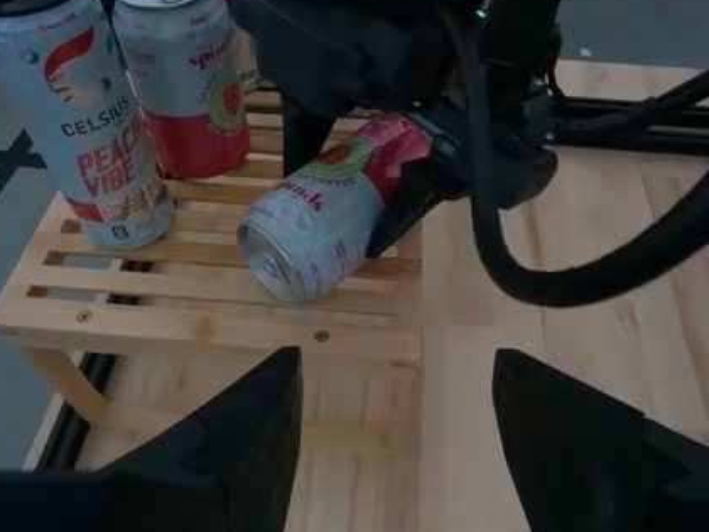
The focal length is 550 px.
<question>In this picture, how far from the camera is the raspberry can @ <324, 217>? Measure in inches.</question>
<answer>approximately 11.7 in</answer>
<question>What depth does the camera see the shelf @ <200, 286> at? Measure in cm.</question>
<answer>approximately 33.0 cm</answer>
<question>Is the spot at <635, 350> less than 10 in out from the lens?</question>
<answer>no</answer>
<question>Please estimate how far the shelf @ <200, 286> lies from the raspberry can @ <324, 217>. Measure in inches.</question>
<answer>approximately 3.7 in</answer>
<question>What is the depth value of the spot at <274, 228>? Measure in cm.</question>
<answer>approximately 29.2 cm</answer>
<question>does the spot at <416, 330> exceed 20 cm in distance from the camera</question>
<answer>yes</answer>
